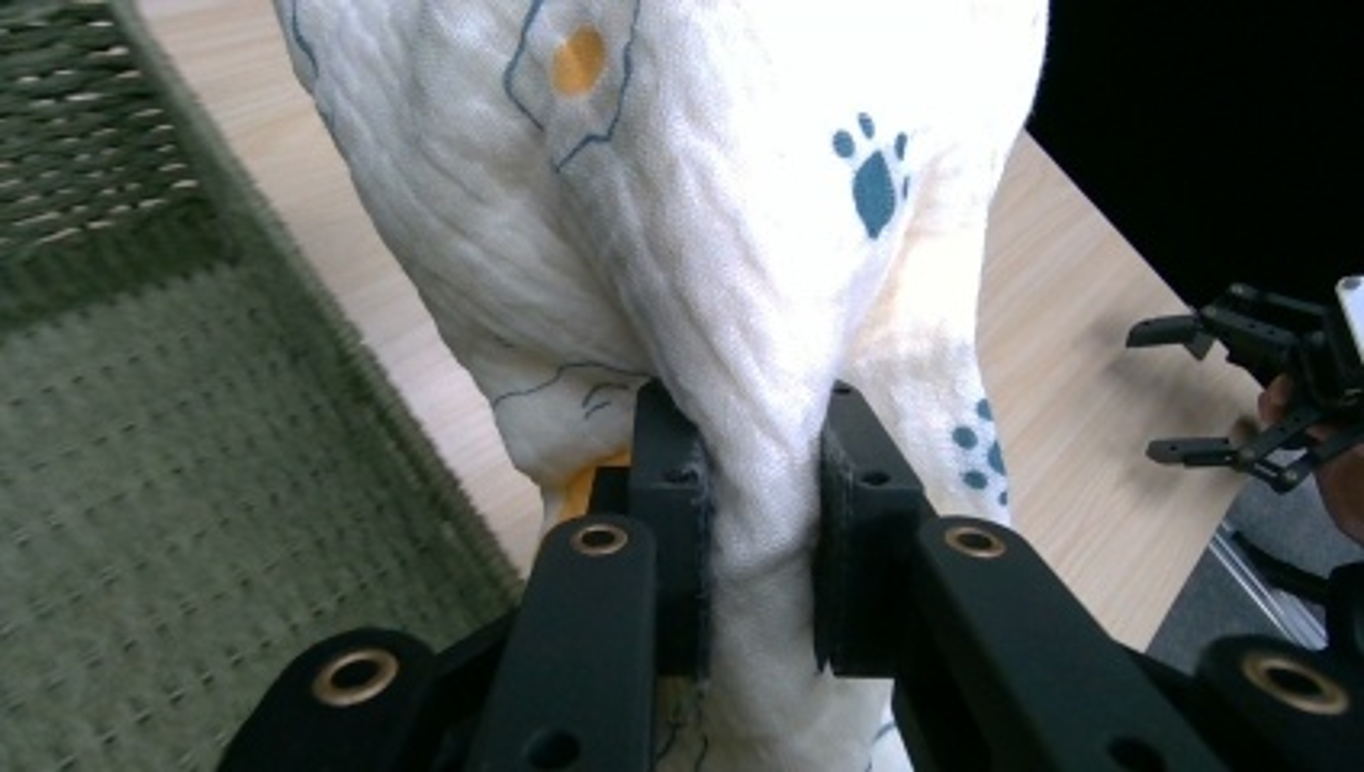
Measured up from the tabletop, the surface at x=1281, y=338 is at 83 millimetres.
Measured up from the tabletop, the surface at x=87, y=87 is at 79 millimetres.
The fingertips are 218 millimetres off the tabletop.
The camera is 315 millimetres above the tabletop.
